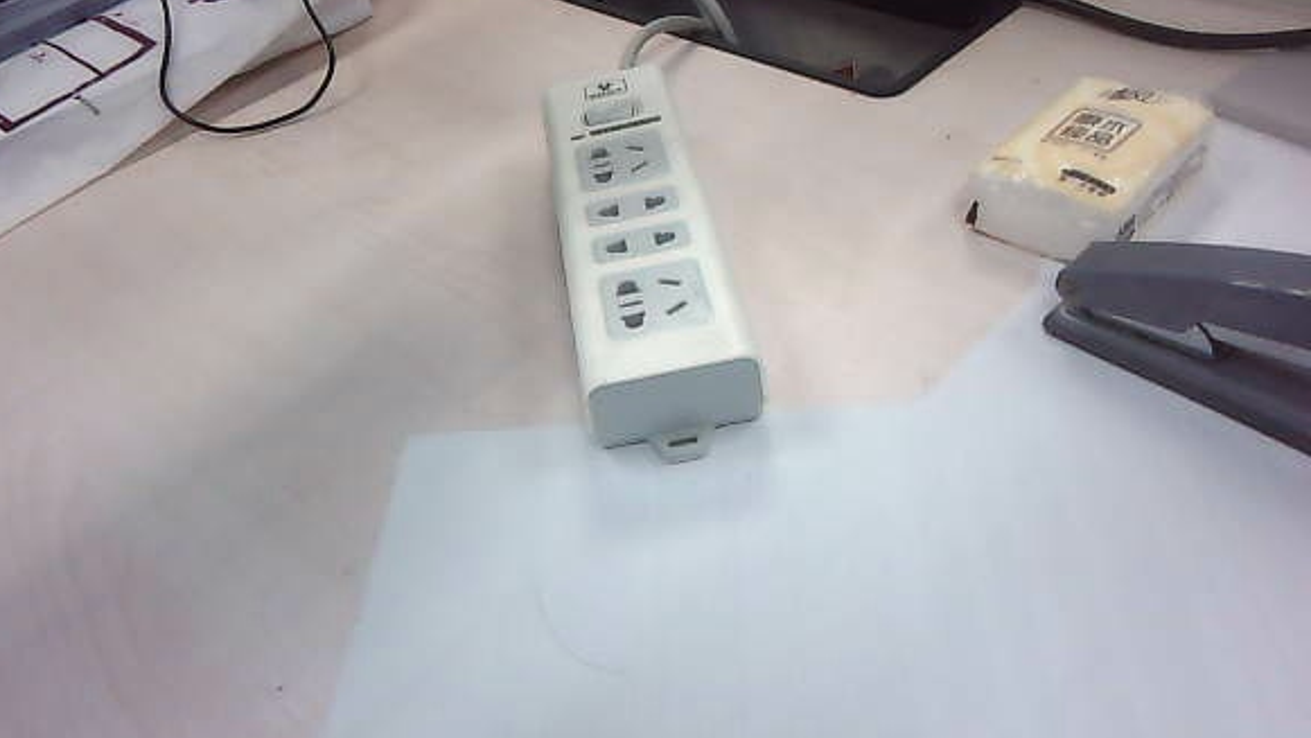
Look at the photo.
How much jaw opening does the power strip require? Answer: 5.2 cm
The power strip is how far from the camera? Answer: 31.6 cm
